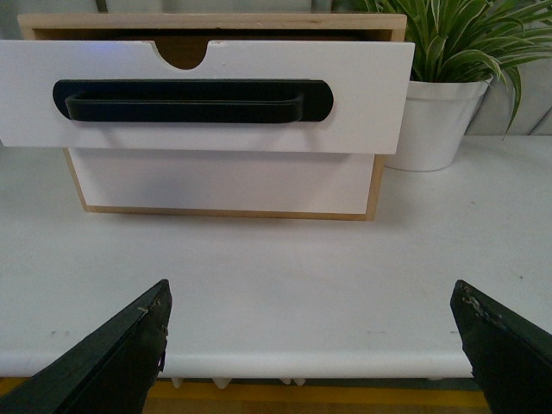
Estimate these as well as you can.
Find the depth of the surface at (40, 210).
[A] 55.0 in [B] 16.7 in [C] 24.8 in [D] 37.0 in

B

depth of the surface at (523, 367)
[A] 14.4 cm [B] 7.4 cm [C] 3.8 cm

B

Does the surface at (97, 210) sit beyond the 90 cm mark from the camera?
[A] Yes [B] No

B

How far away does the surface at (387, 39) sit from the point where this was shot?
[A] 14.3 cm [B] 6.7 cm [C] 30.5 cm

C

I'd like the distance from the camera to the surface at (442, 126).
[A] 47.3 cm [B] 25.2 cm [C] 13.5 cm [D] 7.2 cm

A

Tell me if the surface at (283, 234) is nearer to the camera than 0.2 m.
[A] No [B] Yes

A

